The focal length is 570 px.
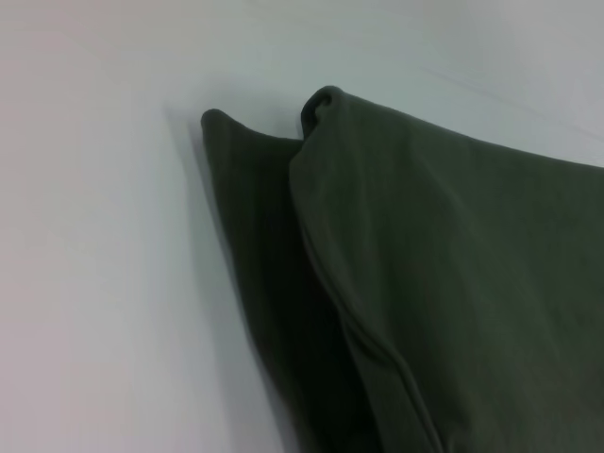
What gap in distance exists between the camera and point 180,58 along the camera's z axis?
27.1 cm

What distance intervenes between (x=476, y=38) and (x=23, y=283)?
16.06 inches

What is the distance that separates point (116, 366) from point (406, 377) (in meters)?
0.098

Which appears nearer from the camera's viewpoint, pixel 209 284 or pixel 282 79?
pixel 209 284

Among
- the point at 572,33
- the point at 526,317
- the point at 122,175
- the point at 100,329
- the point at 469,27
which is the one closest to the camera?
the point at 100,329

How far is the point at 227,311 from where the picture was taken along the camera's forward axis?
21.1cm

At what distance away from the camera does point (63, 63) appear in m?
0.233

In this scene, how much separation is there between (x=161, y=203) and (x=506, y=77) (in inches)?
13.43

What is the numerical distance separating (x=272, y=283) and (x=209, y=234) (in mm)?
31

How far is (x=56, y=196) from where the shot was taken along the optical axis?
0.655 ft

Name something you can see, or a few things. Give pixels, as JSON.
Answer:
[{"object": "shirt", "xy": [425, 284]}]

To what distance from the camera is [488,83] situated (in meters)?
0.435

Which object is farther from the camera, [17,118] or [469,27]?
[469,27]

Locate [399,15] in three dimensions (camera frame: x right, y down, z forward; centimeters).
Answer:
(7.5, -15.5, 41.6)

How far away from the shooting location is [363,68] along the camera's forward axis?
352 millimetres

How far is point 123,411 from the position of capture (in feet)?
0.571

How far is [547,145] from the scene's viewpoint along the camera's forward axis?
17.04 inches

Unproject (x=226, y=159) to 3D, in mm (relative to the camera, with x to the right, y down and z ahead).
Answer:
(-29, -30, 246)
